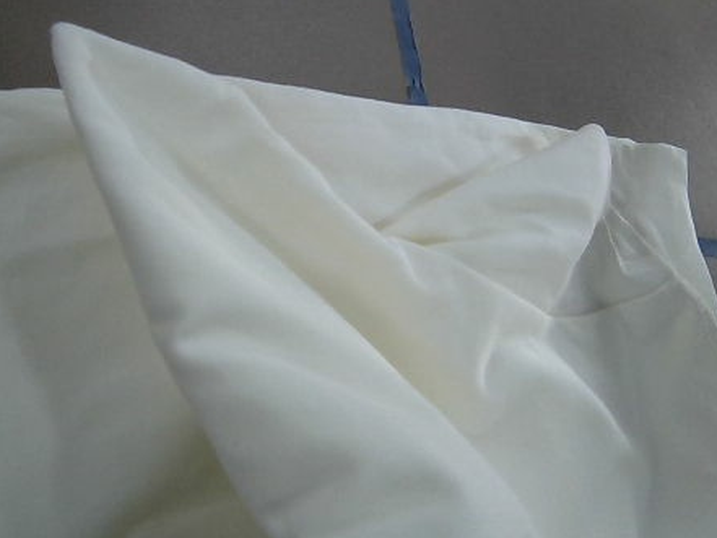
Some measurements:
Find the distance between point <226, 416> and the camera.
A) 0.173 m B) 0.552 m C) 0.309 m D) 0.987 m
A

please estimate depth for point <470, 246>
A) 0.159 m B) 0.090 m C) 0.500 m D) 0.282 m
D

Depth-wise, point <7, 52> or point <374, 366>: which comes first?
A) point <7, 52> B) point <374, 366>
B

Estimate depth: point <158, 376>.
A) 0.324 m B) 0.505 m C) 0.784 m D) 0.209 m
D

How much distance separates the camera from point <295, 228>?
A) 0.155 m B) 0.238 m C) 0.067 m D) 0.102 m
B

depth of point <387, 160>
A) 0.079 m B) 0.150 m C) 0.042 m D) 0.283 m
D

